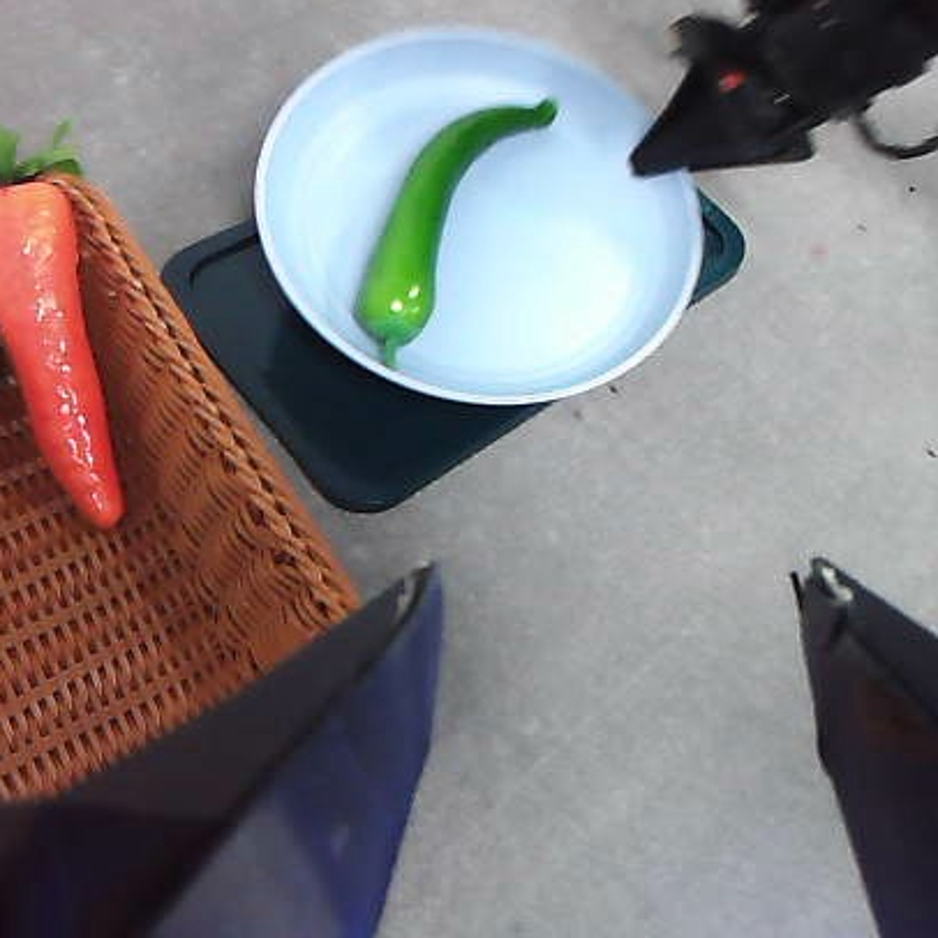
<question>How much space is there between your fingertips and the red-orange carrot at (42, 338)? Reply in plain English.</question>
<answer>Estimated at 35.3 cm.</answer>
